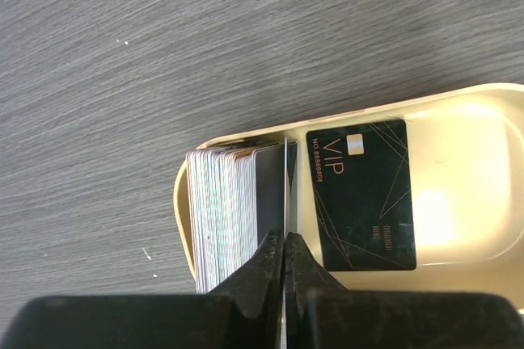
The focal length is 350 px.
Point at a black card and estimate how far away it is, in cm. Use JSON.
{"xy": [356, 153], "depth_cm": 18.9}
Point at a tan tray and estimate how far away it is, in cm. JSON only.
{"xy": [504, 193], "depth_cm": 17.8}
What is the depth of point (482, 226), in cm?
18.5
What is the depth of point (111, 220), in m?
0.259
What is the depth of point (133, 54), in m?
0.222
